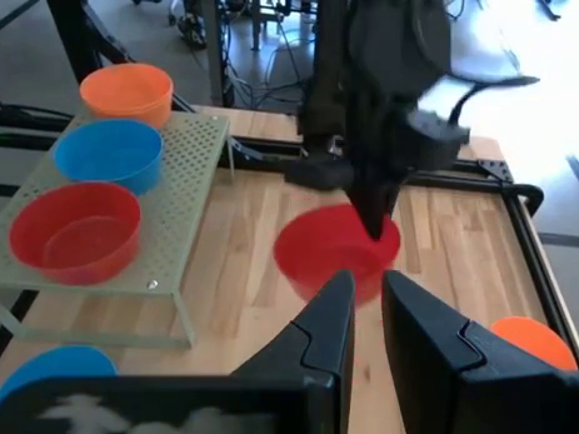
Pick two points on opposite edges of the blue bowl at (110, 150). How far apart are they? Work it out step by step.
True size ≈ 12.7 cm
Edges: (60, 141), (160, 163)
Size in pixels = √((160 - 60)² + (163 - 141)²) = 102 px
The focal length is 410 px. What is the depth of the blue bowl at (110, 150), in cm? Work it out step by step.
Depth = focal length × true size / size in pixels = 410 × 12.7 / 102 = 51.0 cm
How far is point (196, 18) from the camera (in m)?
2.703
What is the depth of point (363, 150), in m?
0.353
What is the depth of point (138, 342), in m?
0.516
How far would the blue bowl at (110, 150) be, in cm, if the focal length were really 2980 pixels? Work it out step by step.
Depth = focal length × true size / size in pixels = 2980 × 12.7 / 102 = 371.0 cm
